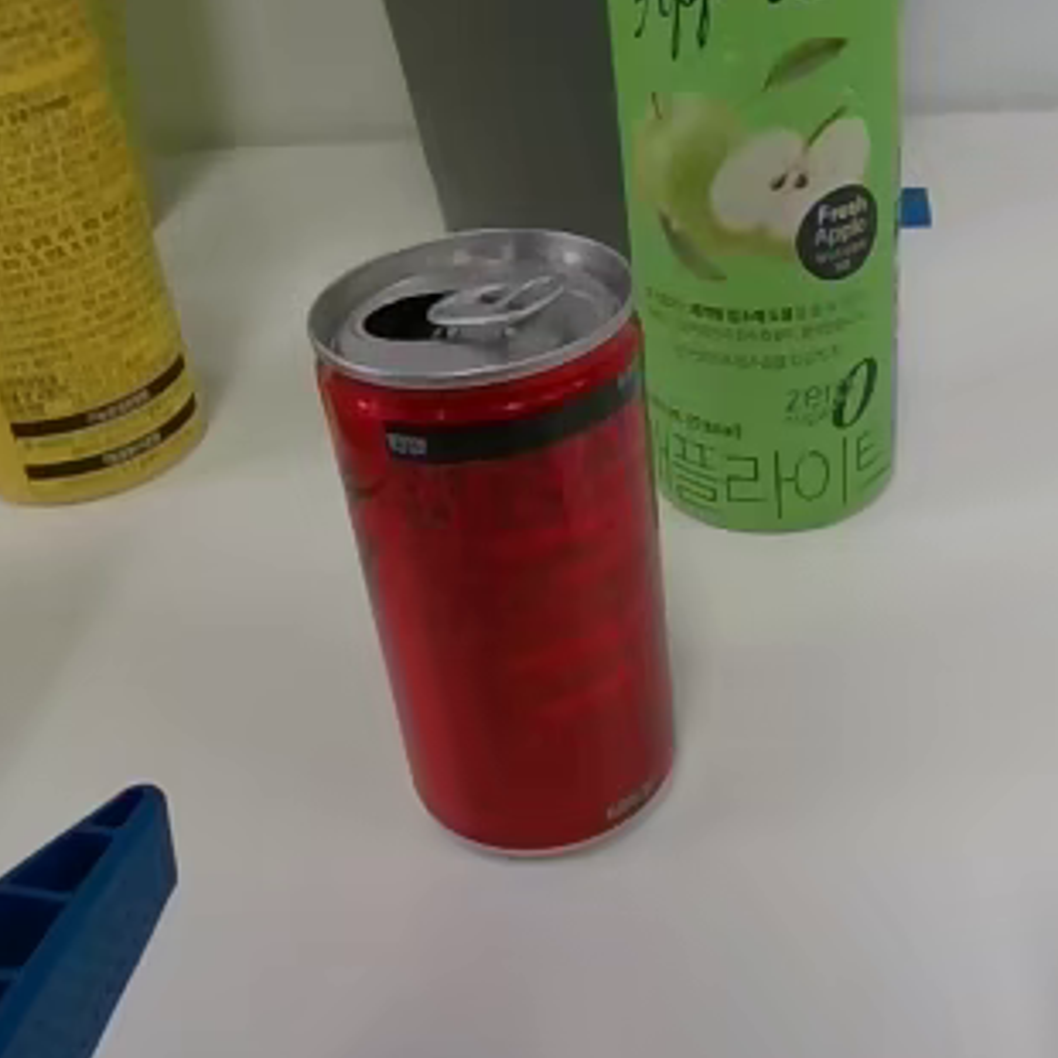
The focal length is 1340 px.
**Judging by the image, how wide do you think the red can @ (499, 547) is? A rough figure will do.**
0.05 m

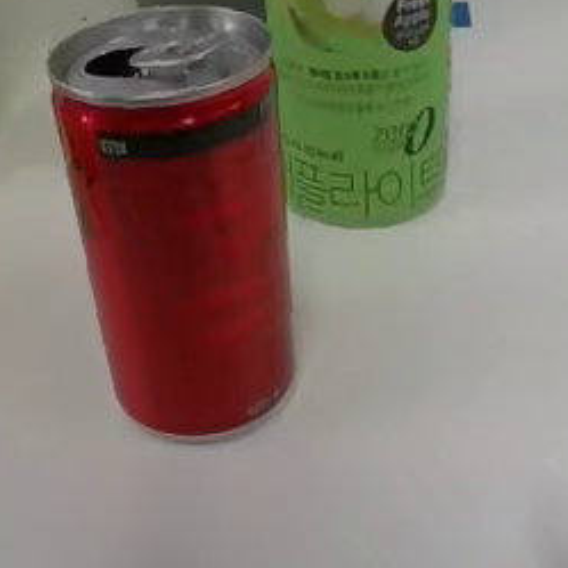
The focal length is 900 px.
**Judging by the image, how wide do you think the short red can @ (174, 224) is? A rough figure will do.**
0.05 m

